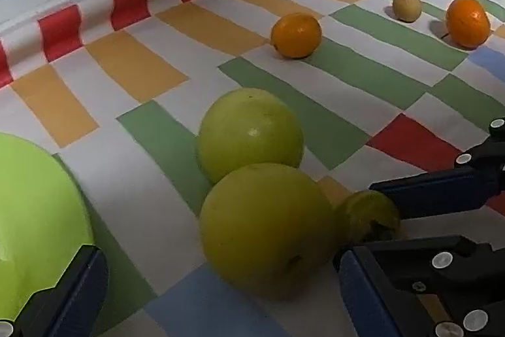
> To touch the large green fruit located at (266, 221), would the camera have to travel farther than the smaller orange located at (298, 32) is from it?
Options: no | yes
no
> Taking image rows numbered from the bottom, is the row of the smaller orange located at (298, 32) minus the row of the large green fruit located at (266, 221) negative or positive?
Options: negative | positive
positive
